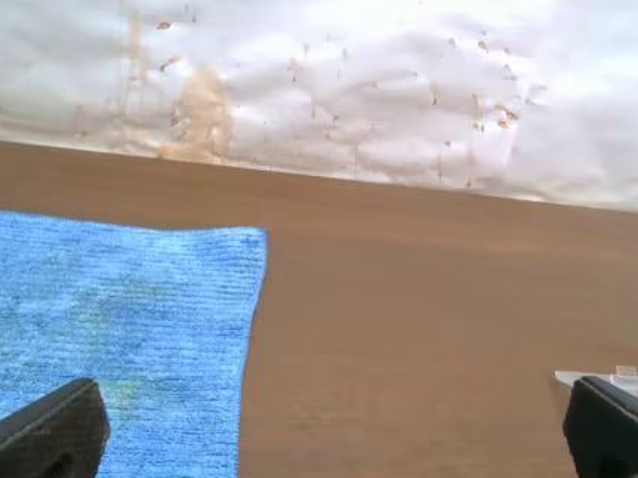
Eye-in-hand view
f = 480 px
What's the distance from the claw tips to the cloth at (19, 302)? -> 33.9 centimeters
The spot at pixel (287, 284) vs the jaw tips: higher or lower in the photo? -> higher
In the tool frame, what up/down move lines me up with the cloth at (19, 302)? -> 12.8 centimeters down
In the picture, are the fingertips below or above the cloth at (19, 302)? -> below
